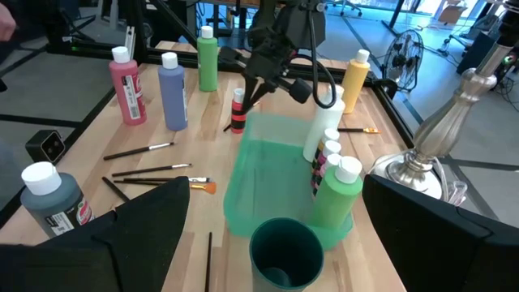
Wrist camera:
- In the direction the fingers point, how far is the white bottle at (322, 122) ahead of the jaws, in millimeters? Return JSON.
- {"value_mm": 364}
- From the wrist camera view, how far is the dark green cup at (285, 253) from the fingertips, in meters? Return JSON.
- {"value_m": 0.273}
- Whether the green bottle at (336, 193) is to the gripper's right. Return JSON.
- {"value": true}
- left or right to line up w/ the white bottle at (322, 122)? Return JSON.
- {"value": "right"}
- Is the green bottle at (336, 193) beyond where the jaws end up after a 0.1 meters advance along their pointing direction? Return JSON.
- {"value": true}
